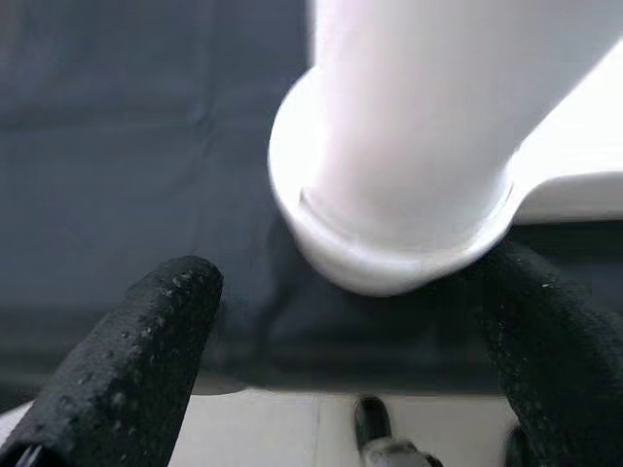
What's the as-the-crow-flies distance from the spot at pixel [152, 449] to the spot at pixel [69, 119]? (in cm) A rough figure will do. 12cm.
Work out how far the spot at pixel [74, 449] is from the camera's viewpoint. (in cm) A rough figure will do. 5cm.
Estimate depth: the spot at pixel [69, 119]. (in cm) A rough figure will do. 13cm.
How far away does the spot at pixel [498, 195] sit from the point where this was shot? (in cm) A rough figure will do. 7cm.
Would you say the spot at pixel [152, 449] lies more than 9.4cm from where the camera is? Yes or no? No.
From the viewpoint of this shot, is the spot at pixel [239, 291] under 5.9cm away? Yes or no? No.
